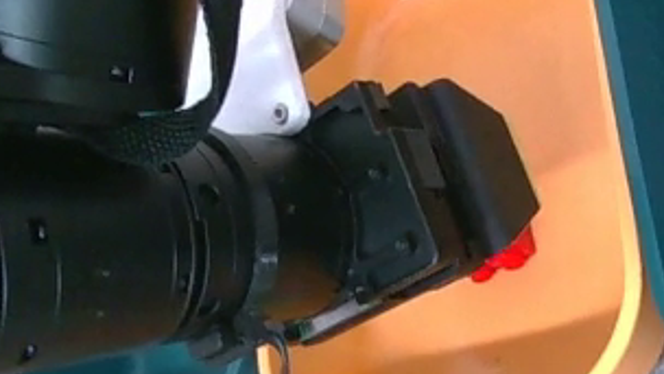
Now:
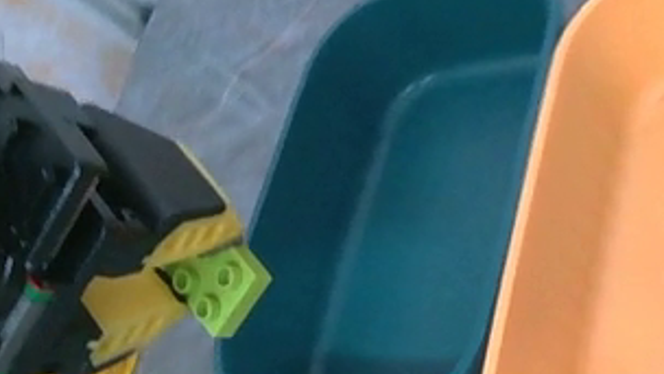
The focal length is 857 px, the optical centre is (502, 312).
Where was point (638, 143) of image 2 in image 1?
hidden
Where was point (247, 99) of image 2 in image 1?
hidden
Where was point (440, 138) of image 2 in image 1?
hidden
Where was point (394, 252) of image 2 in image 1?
hidden
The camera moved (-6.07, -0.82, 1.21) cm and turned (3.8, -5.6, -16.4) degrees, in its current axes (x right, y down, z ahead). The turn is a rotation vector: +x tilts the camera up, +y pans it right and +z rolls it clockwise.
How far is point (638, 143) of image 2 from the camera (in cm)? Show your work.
In image 1: hidden, so can't triangulate
Estimated depth: about 41.6 cm
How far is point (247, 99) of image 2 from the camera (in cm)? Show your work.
In image 1: hidden, so can't triangulate
Estimated depth: about 62.0 cm
